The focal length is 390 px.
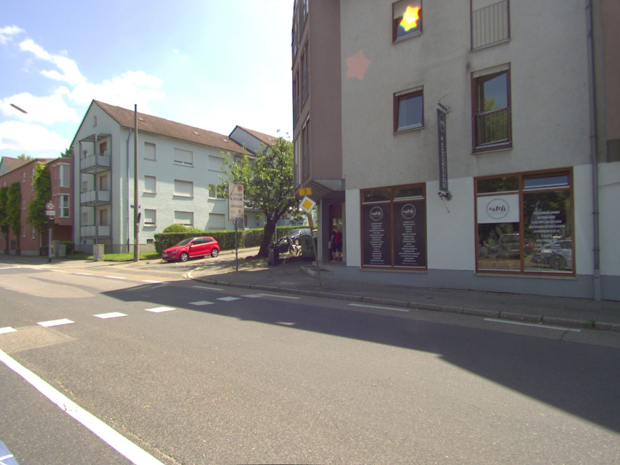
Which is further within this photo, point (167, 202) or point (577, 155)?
point (167, 202)

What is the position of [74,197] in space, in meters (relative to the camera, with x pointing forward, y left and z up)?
(34.62, 22.06, 3.15)

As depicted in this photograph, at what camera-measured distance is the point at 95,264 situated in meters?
23.9

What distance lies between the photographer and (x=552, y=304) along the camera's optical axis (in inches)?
342

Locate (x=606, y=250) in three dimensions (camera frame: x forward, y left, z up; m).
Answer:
(9.37, -6.73, -0.40)

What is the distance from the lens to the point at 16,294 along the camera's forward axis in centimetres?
1013

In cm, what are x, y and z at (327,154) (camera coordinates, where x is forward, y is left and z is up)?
(1328, -58, 260)

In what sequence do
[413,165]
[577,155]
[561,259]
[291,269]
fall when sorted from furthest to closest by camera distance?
[291,269], [413,165], [561,259], [577,155]

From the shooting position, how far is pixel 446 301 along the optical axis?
9.09 meters

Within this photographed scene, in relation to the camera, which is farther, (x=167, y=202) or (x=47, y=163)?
(x=47, y=163)

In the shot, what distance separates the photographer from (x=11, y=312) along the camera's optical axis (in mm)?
7524

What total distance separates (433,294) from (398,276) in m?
1.96

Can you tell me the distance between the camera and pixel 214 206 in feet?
122

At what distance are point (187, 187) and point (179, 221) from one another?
3.16 metres

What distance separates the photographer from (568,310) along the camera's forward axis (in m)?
8.18

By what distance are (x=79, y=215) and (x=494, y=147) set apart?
3164 centimetres

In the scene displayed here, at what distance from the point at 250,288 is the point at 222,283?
5.10ft

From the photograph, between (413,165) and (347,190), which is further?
(347,190)

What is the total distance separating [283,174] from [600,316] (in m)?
15.5

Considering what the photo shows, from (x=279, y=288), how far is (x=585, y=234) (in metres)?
7.85

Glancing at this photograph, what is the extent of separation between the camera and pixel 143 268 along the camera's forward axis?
20694mm

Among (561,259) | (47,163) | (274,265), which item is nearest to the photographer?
(561,259)

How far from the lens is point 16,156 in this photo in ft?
210
